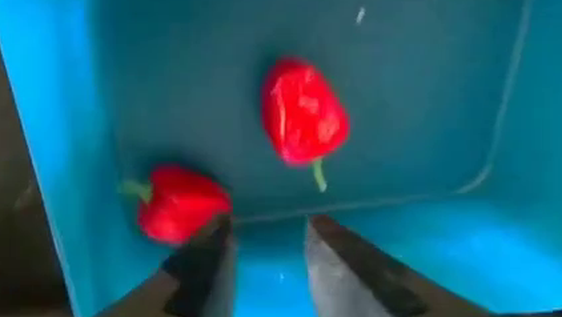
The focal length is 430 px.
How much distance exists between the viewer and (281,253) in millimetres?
182

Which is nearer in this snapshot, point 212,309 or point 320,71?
point 212,309

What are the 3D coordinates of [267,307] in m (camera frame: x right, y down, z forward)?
(-0.006, 0.054, 0.158)

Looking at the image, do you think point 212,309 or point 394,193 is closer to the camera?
point 212,309

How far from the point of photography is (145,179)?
0.576 feet

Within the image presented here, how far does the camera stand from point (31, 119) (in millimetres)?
93

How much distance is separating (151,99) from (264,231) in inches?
2.99

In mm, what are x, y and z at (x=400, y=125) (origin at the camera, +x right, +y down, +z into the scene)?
(52, -14, 196)

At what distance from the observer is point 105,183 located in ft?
0.494

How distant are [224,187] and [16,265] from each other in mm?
99

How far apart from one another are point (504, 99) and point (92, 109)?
0.174 metres

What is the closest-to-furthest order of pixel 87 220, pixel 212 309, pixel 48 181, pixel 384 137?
pixel 212 309 → pixel 48 181 → pixel 87 220 → pixel 384 137

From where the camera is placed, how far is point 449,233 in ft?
0.651

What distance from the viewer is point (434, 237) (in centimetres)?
19.6

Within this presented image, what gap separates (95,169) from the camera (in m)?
0.141

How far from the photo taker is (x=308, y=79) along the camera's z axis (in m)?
0.166

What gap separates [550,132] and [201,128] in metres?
0.140
